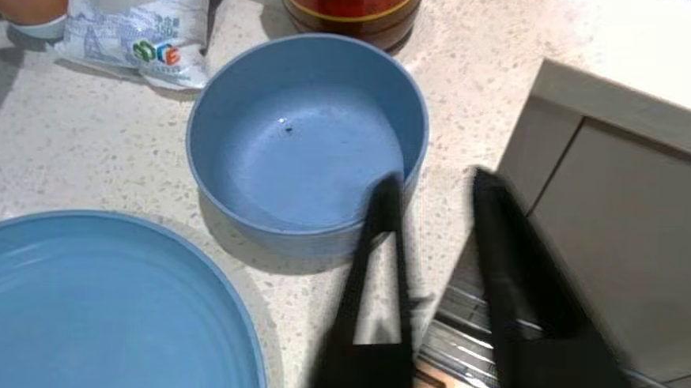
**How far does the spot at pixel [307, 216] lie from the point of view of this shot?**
11.3in

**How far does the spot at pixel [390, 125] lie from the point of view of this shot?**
11.8in

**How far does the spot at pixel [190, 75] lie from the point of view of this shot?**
12.9in

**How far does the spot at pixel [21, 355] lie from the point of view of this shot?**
10.6in

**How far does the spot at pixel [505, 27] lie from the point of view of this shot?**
13.3in

